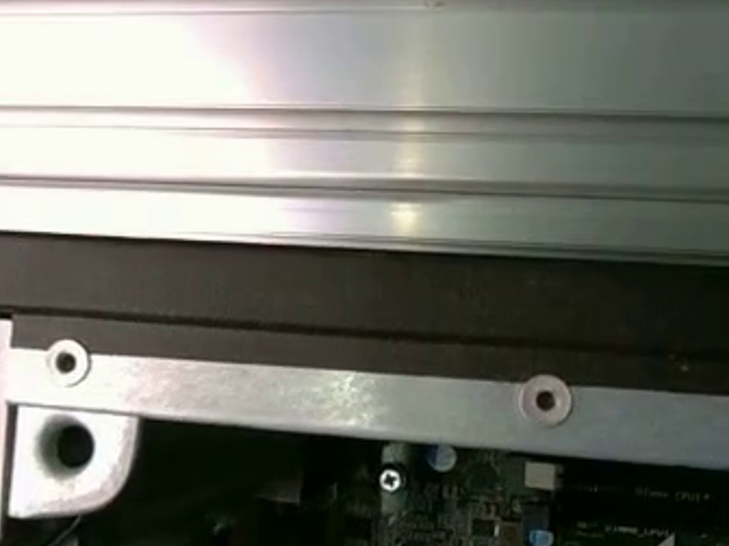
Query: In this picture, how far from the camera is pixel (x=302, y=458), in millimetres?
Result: 222
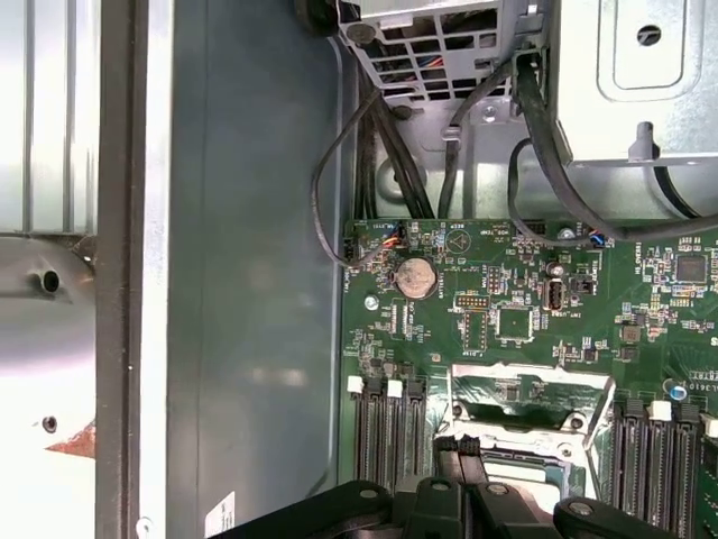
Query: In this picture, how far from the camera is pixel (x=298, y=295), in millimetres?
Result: 193
